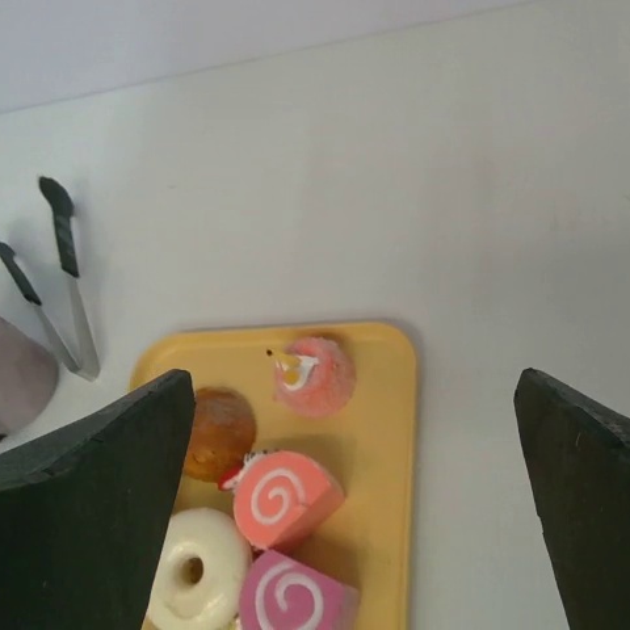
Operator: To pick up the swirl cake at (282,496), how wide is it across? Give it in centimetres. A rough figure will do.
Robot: A gripper closing on the swirl cake at (282,496) needs an opening of about 6 cm.
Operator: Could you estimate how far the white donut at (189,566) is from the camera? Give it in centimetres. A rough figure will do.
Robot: The camera sees the white donut at (189,566) at a depth of 34 cm.
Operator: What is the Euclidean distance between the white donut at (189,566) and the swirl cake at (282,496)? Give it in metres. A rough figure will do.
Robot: The estimated distance from the swirl cake at (282,496) to the white donut at (189,566) is 0.07 m.
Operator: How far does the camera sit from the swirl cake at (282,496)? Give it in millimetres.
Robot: The swirl cake at (282,496) has a depth from the camera of 327 mm.
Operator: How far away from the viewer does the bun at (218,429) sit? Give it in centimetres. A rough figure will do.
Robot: The bun at (218,429) has a depth from the camera of 37 cm.
